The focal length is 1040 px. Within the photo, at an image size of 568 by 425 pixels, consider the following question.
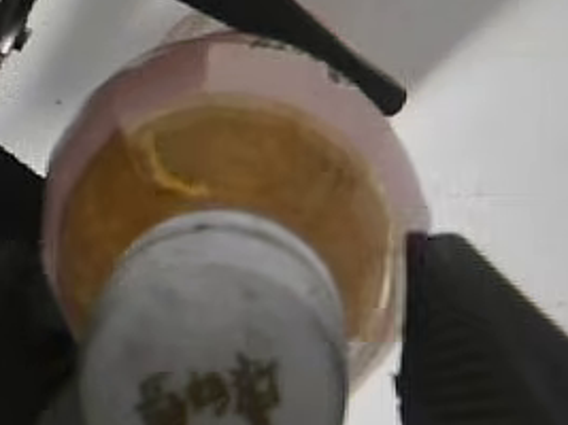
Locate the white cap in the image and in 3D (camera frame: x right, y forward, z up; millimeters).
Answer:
(213,362), at (-7, 105, -15)

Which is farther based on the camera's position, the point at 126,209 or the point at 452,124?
the point at 452,124

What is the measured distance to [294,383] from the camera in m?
0.106

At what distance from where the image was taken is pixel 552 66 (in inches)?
11.97

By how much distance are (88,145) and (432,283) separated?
2.39 inches

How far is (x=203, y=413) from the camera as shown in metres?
0.105

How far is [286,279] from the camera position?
105 mm

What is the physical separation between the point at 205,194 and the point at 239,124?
12 mm

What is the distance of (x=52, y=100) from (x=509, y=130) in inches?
5.40

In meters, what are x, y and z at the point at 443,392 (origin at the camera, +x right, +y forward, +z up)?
(0.015, 0.106, -0.017)

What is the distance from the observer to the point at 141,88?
149mm

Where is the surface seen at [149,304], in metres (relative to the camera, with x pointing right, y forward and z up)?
(-0.013, 0.104, -0.009)

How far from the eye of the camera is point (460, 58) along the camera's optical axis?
0.989ft

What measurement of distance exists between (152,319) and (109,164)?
43 millimetres

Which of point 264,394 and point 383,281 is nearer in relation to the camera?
point 264,394

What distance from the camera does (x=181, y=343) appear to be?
0.342 ft

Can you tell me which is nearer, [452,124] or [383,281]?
[383,281]

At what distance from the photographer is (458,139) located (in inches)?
12.31
